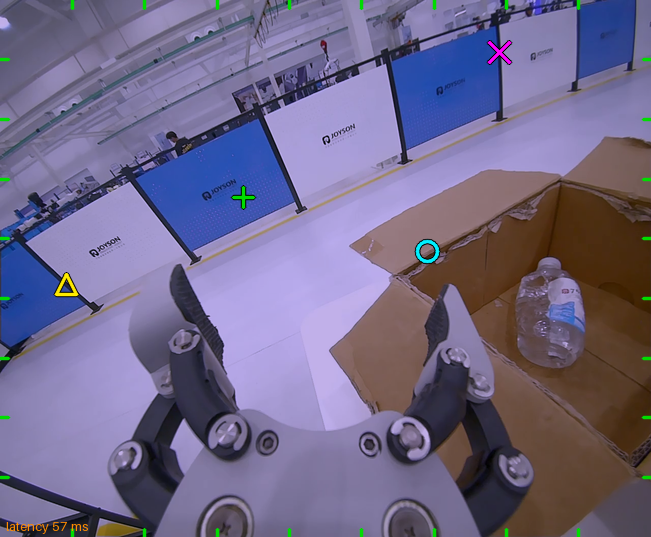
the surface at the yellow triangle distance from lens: 2.72 m
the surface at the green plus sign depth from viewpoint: 2.71 m
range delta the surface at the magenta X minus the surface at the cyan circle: 2.22 m
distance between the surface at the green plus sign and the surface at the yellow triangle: 2.37 m
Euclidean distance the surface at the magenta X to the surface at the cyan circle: 3.90 m
